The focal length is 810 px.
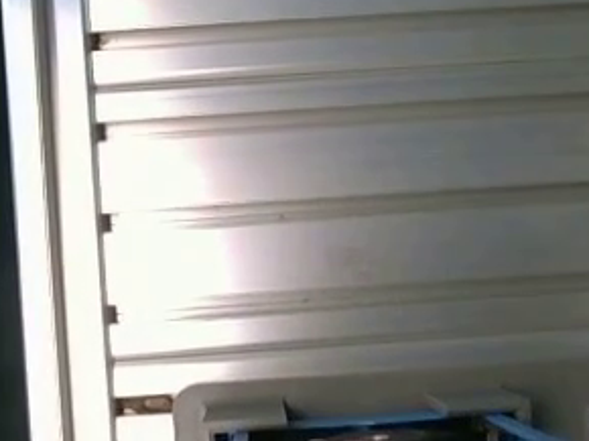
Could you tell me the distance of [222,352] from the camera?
13.61 inches

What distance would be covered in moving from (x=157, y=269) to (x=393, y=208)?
4.17 inches

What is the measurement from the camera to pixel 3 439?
1.136 metres

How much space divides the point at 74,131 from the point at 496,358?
0.685ft

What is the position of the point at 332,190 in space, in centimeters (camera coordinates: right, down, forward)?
(1.6, -1.3, 35.3)

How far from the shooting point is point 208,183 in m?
0.351

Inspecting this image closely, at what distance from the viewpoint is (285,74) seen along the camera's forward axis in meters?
0.357

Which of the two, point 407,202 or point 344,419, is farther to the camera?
point 407,202

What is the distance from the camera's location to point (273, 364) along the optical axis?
34.6 centimetres

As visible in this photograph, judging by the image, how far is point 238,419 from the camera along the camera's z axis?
30.4 cm

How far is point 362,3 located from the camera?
0.361 meters

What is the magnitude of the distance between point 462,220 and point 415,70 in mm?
69

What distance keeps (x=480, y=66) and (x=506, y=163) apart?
4.5 centimetres

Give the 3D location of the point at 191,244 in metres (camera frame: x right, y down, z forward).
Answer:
(-0.045, 0.011, 0.349)

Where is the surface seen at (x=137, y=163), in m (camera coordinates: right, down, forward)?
(-0.069, -0.024, 0.351)

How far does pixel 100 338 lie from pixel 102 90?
10.8cm

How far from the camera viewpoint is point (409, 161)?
0.356 m

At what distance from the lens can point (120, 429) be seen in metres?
0.340

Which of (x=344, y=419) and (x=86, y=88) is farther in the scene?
(x=86, y=88)

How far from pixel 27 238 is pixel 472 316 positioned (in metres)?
0.196

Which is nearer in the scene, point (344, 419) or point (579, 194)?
point (344, 419)
